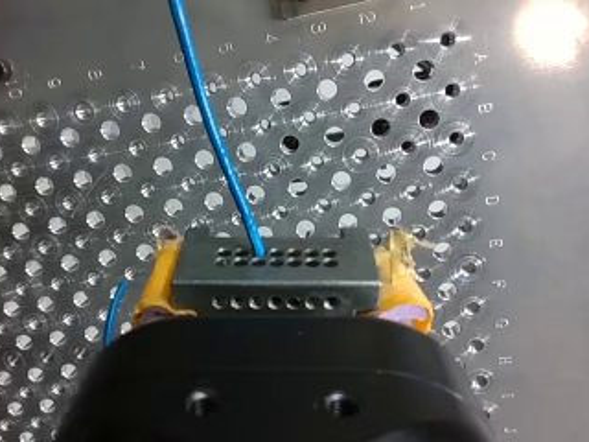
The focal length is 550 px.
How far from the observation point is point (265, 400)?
7.4 centimetres

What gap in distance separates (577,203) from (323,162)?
0.110 m

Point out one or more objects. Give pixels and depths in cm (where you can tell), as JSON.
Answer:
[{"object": "blue cable", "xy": [212, 129]}, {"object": "grey connector", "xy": [271, 288], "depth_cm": 11.2}]

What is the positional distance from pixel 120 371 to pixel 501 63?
20.4 cm

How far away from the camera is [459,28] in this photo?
22.6 cm

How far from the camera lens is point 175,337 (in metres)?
0.085

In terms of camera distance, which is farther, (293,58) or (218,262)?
(293,58)

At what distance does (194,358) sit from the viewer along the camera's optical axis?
0.080 metres

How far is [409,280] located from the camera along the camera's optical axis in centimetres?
12.1

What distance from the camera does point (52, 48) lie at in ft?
0.797

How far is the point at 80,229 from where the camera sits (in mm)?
269

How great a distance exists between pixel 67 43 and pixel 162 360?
0.206 metres

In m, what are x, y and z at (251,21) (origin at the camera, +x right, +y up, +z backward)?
(-0.018, 0.084, -0.232)

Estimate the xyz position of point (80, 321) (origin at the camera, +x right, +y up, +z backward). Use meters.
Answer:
(-0.113, -0.053, -0.286)

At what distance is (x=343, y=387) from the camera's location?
7.5 cm

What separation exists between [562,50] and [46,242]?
0.816ft

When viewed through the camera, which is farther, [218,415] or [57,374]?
[57,374]

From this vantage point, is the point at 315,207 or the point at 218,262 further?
the point at 315,207
